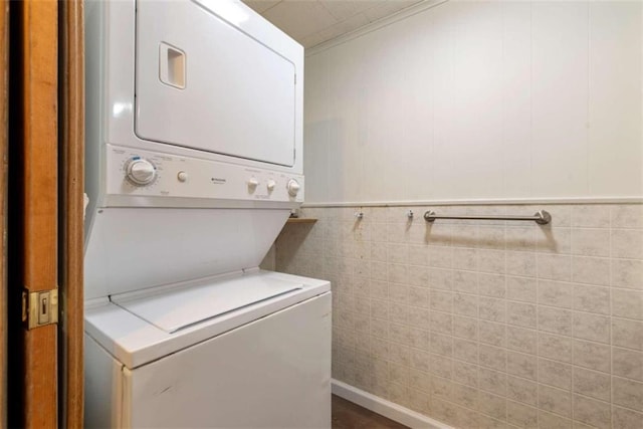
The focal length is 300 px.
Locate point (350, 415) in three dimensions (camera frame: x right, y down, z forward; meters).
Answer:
(0.18, 1.27, 1.89)

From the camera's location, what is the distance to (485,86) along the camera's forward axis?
1551 millimetres

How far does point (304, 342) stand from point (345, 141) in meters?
1.38

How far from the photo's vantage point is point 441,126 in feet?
5.55

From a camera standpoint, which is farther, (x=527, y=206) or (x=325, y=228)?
(x=325, y=228)

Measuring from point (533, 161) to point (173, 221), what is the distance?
1.60 meters

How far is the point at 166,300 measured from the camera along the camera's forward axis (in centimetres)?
103

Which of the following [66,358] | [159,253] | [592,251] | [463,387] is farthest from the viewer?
[463,387]

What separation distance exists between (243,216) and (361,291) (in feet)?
3.53

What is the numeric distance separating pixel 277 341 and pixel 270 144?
0.78 metres

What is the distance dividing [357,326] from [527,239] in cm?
115

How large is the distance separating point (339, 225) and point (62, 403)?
1667 millimetres

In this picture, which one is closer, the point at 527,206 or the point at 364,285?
the point at 527,206

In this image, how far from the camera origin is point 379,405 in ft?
6.23

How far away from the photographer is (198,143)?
1.00m

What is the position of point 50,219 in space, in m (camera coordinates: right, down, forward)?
(-0.49, 0.01, 0.54)

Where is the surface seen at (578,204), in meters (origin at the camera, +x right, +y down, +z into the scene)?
(1.14, -0.04, 1.33)

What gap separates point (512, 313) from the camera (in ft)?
4.87

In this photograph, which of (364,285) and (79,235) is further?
(364,285)

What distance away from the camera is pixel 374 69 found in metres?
1.94

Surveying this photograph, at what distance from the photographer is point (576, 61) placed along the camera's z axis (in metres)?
1.33

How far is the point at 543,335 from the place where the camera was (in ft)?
4.63

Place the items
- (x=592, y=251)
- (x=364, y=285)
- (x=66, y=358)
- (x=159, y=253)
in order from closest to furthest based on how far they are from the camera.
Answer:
(x=66, y=358)
(x=159, y=253)
(x=592, y=251)
(x=364, y=285)
